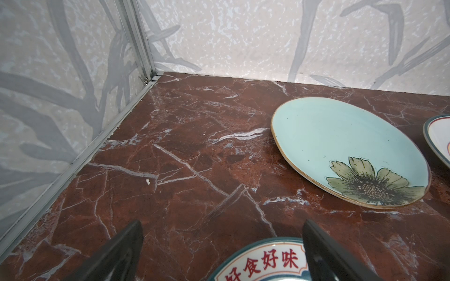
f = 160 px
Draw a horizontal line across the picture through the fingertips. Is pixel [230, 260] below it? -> yes
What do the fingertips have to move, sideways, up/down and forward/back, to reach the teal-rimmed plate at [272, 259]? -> right by 4.4 centimetres, down by 6.2 centimetres, forward by 1.8 centimetres
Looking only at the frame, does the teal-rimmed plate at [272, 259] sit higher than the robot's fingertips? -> no
